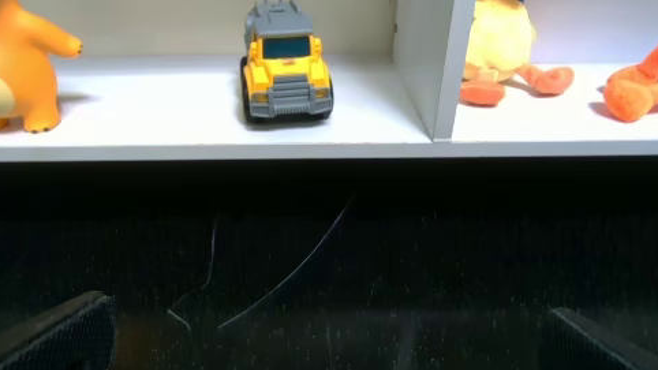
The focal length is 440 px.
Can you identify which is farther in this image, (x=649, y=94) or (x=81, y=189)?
(x=81, y=189)

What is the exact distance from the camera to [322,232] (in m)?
0.360

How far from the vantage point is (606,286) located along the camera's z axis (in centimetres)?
31.7

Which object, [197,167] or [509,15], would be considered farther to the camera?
[197,167]

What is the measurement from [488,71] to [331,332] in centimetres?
23.1

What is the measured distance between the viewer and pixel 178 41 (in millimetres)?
441

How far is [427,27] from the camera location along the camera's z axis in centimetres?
30.6

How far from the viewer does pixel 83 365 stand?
8.6 centimetres

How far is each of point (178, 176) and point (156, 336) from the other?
19.4 cm

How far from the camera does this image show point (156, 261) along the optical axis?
0.328 m

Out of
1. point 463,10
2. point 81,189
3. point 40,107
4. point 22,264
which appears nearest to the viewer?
point 463,10

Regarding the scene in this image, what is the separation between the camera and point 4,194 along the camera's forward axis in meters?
0.398

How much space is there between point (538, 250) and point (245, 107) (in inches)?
9.74

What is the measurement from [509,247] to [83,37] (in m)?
0.445

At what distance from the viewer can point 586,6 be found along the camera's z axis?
416 millimetres

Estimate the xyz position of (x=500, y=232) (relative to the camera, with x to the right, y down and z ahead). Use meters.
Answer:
(0.137, 0.039, 0.364)

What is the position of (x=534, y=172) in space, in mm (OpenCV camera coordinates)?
(199, -12, 442)

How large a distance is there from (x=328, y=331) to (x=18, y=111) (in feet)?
0.844

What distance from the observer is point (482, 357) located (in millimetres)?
264

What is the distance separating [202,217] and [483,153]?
23.0 cm

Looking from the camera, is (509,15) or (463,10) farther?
(509,15)

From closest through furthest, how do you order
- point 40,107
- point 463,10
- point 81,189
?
point 463,10 → point 40,107 → point 81,189

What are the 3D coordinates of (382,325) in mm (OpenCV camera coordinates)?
(34, 89, 282)
